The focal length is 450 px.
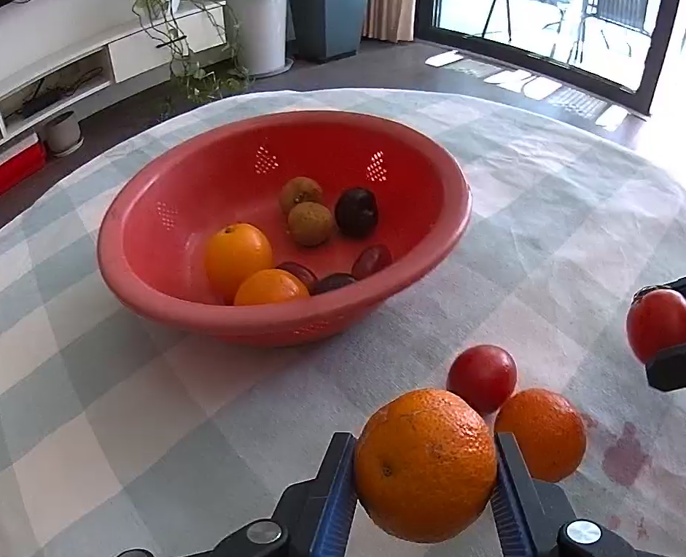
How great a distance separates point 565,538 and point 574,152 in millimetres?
366

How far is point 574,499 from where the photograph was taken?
13.9 centimetres

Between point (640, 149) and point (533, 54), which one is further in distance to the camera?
point (533, 54)

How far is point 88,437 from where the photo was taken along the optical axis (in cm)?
17.4

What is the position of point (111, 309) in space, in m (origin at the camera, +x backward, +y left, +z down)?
(-0.235, 0.134, 0.014)

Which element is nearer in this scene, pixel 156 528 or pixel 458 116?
pixel 156 528

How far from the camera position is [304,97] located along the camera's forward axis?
0.449 meters

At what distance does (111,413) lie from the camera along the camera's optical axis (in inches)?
7.23

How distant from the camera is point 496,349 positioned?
6.59 inches

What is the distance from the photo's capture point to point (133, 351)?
0.689 ft

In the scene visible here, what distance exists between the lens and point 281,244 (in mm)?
263

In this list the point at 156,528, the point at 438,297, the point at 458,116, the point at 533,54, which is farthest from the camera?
the point at 533,54

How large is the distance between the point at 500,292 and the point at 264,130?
18.3 centimetres

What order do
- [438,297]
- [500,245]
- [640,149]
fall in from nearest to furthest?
[438,297] → [500,245] → [640,149]

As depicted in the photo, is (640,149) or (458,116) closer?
(458,116)

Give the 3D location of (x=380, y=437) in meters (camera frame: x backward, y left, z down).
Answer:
(-0.092, -0.007, 0.034)

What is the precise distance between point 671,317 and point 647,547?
9.1cm

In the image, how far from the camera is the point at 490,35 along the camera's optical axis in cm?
237.1

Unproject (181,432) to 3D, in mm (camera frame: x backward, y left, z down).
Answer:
(-175, 71, 63)

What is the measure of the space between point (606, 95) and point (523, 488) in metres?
2.360

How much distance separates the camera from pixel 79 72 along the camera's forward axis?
1.590 meters

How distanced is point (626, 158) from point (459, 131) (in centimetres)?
15.7

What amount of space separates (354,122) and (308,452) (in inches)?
7.95
